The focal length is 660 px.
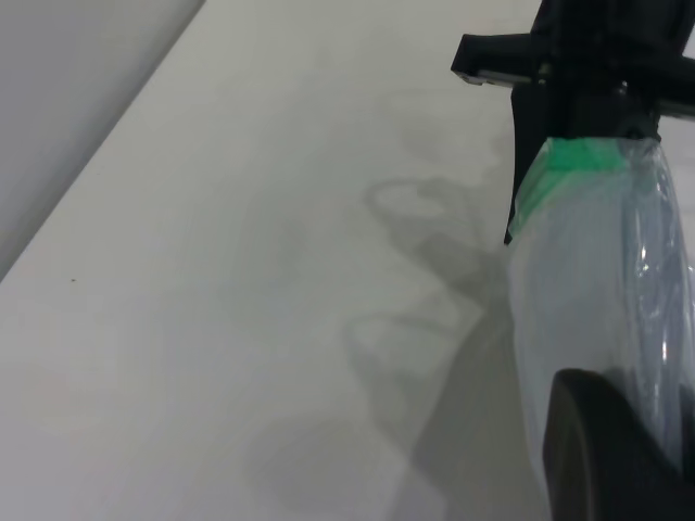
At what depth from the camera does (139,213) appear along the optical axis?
33.7cm

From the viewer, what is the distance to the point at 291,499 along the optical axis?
23.7cm

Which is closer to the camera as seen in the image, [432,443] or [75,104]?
[432,443]

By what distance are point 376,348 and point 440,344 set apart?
0.093ft

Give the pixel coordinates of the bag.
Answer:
(592, 292)

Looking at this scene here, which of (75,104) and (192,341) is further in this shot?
(75,104)

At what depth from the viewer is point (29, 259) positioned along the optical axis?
1.024 feet

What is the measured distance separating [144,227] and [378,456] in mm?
165

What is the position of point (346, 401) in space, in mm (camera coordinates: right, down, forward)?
(-3, 53, 267)

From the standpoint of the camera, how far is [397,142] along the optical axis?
39.1cm

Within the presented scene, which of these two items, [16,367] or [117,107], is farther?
[117,107]

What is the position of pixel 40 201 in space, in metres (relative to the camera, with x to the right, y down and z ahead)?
(-0.168, -0.036, 0.359)

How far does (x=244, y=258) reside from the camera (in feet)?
1.044

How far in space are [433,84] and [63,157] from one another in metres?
0.236

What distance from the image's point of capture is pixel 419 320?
298 mm

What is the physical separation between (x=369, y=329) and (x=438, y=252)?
6.0cm

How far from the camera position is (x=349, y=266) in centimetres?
31.7

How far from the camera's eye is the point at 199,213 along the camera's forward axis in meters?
0.339
